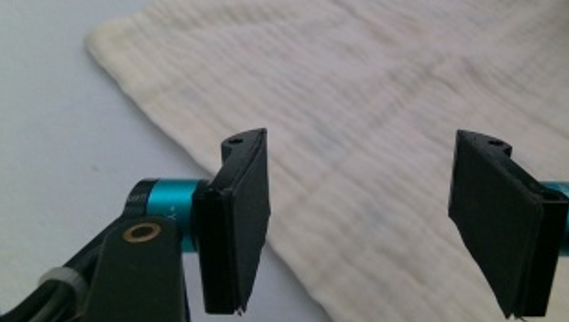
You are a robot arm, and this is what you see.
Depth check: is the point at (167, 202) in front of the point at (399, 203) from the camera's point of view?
Yes
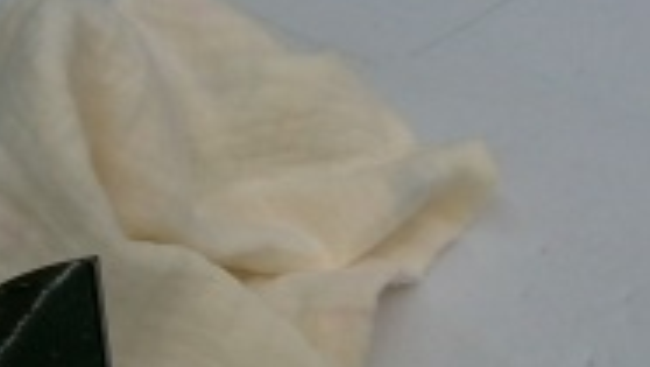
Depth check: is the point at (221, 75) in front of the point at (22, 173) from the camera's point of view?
No
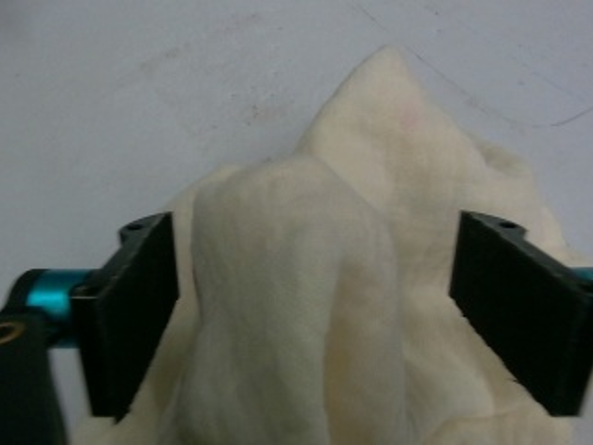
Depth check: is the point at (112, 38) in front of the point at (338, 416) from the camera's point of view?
No
